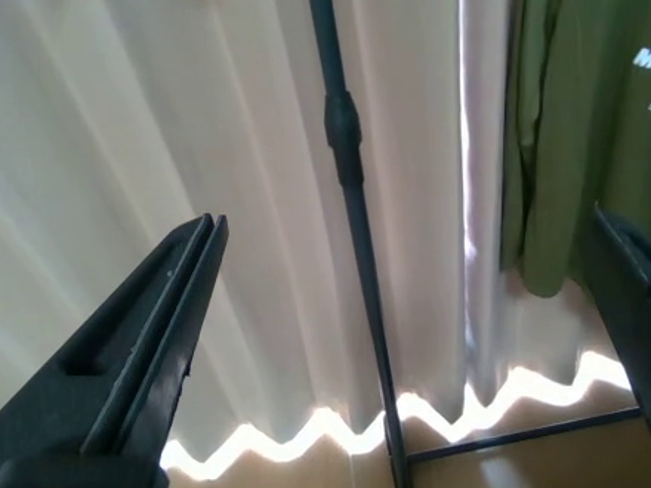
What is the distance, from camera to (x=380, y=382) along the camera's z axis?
0.733m

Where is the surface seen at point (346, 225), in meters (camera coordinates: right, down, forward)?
(0.035, -0.030, 0.785)

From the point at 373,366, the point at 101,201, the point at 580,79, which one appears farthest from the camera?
the point at 373,366

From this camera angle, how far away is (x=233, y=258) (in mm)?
804

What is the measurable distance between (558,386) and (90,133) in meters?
1.045

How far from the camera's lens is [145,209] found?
2.504ft

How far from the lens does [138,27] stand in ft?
1.885

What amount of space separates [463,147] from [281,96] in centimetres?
26.3

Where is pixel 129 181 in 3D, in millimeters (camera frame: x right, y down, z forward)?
(-281, -91, 729)

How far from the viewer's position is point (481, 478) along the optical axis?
0.991 m

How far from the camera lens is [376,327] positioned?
0.652 meters

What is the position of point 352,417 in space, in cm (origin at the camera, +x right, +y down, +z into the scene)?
(6.3, 39.5, 110.7)

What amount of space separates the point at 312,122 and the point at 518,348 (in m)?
0.691

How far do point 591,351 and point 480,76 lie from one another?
0.723 metres

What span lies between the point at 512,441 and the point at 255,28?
37.40 inches

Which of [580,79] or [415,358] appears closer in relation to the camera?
[580,79]

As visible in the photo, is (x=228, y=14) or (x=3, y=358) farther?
(x=3, y=358)

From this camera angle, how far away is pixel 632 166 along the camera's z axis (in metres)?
0.570

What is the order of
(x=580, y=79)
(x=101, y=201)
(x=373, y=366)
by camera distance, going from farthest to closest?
1. (x=373, y=366)
2. (x=101, y=201)
3. (x=580, y=79)

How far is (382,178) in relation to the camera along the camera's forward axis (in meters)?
0.769

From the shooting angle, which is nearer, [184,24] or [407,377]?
[184,24]

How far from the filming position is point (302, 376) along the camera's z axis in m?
1.060

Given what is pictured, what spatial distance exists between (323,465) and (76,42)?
0.930 metres
